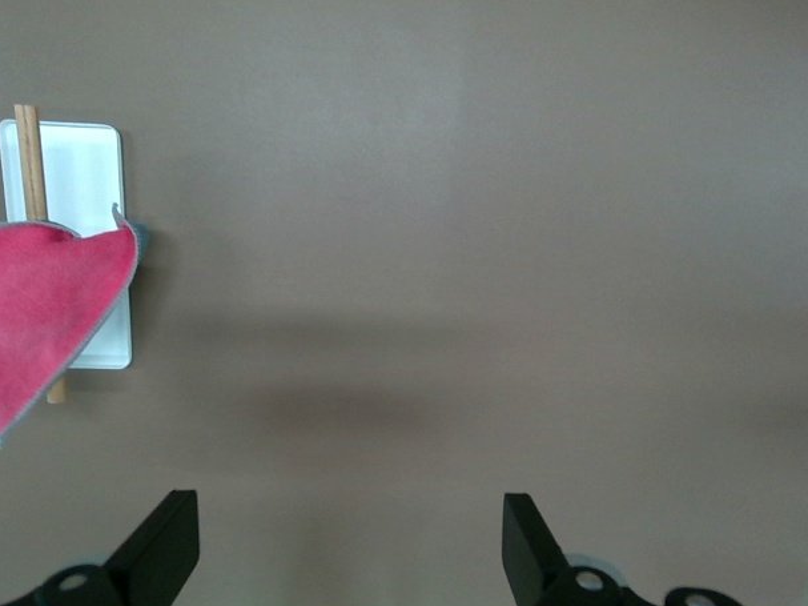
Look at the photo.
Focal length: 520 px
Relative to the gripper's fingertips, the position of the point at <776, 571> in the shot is lower.
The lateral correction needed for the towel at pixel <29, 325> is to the left.
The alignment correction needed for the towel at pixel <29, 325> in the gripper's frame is 278 mm left and 23 mm up.
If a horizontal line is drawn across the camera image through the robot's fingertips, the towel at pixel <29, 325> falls above it.
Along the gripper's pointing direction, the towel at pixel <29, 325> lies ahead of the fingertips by 251 mm.
